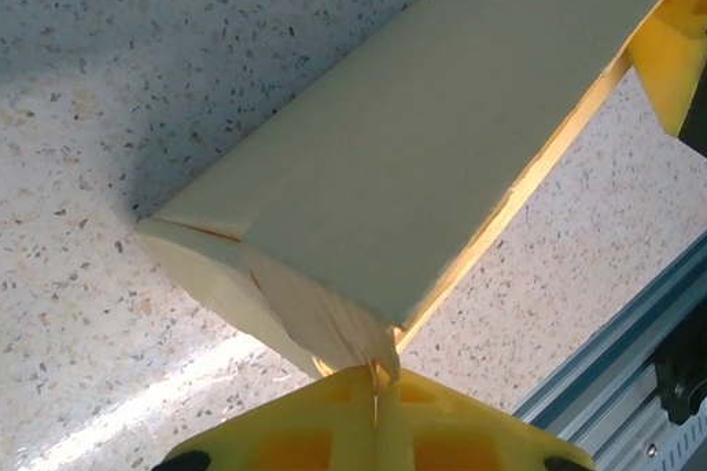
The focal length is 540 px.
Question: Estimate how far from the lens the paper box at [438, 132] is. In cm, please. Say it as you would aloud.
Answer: Eleven centimetres

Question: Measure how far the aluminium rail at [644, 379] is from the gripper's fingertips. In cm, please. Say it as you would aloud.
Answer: Thirty-seven centimetres

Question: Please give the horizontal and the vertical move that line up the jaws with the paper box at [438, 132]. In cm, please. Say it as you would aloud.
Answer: Right one centimetre, up three centimetres

